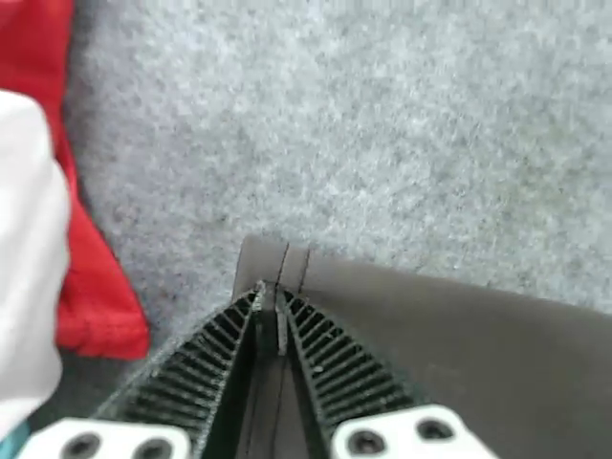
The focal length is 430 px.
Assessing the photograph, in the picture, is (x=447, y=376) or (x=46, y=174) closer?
(x=46, y=174)

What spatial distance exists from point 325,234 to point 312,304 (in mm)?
27

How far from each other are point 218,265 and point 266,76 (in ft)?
0.202

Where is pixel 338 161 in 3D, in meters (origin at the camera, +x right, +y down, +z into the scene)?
(0.014, -0.020, 0.137)

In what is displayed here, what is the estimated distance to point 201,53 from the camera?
139 mm

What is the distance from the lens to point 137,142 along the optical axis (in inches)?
5.30

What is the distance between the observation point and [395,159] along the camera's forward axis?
138 mm

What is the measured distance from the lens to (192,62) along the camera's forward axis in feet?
0.454

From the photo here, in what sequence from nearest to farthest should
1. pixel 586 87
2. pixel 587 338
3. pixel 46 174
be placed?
pixel 46 174
pixel 587 338
pixel 586 87

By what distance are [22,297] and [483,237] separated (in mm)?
123

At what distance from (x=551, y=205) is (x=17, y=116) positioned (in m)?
0.144

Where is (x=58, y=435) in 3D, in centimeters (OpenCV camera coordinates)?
(-3.9, 3.4, 7.1)

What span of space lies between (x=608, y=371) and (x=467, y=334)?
0.138 ft

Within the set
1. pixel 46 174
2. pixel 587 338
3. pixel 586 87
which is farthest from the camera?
pixel 586 87

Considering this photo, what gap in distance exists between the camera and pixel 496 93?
14.2 cm

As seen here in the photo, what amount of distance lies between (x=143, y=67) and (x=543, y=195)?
13.3cm

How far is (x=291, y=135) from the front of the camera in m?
0.137

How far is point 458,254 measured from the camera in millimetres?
136

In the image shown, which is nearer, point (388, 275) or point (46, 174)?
point (46, 174)

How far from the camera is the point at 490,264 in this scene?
5.34 inches

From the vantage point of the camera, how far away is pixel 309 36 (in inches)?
5.55

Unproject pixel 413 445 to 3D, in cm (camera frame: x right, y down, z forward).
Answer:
(1.9, 3.5, 7.0)

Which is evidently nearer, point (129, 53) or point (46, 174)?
point (46, 174)
